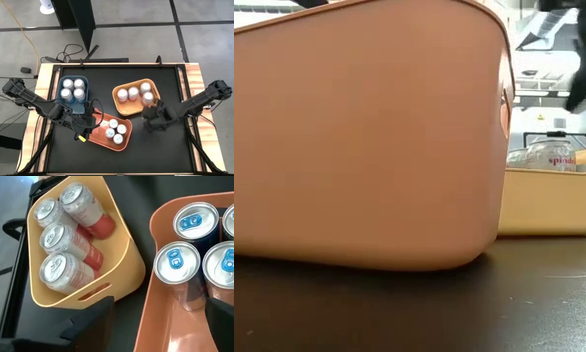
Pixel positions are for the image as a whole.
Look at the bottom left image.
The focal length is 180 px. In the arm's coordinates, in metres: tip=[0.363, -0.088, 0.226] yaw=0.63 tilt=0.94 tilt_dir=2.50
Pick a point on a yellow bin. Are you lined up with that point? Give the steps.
Yellow bin: at (126, 267)
Spot straight below the gripper: (202, 351)
Error right in the image ≈ -0.081 m
Error up in the image ≈ 0.108 m
Image right, in the arm's axes = (cos(yaw), sin(yaw)) = (cos(0.63), sin(0.63)) = (0.808, 0.589)
Image up, in the arm's axes = (-sin(yaw), cos(yaw)) = (-0.589, 0.808)
Move = error right · image right + error up · image up = -0.081 · (0.808, 0.589) + 0.108 · (-0.589, 0.808) = (-0.129, 0.040) m
New position = tip + move = (0.363, -0.088) + (-0.129, 0.040) = (0.234, -0.048) m
Distance to move = √((-0.129)² + 0.040²) = 0.135 m
Lined up (within 0.02 m)? 0.135 ≥ 0.02, so no
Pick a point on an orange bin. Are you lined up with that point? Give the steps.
Orange bin: at (159, 319)
Spot straight below the gripper: (202, 351)
Error right in the image ≈ -0.055 m
Error up in the image ≈ 0.046 m
Image right, in the arm's axes = (cos(yaw), sin(yaw)) = (cos(0.63), sin(0.63)) = (0.808, 0.589)
Image up, in the arm's axes = (-sin(yaw), cos(yaw)) = (-0.589, 0.808)
Move = error right · image right + error up · image up = -0.055 · (0.808, 0.589) + 0.046 · (-0.589, 0.808) = (-0.072, 0.005) m
New position = tip + move = (0.363, -0.088) + (-0.072, 0.005) = (0.291, -0.083) m
Distance to move = √((-0.072)² + 0.005²) = 0.072 m
Lined up (within 0.02 m)? 0.072 ≥ 0.02, so no
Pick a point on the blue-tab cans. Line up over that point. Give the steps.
Blue-tab cans: at (227, 264)
Spot straight below the gripper: (202, 351)
Error right in the image ≈ 0.049 m
Error up in the image ≈ 0.059 m
Image right, in the arm's axes = (cos(yaw), sin(yaw)) = (cos(0.63), sin(0.63)) = (0.808, 0.589)
Image up, in the arm's axes = (-sin(yaw), cos(yaw)) = (-0.589, 0.808)
Move = error right · image right + error up · image up = 0.049 · (0.808, 0.589) + 0.059 · (-0.589, 0.808) = (0.005, 0.077) m
New position = tip + move = (0.363, -0.088) + (0.005, 0.077) = (0.368, -0.011) m
Distance to move = √(0.005² + 0.077²) = 0.077 m
Lined up already (within 0.02 m)? 0.077 ≥ 0.02, so no
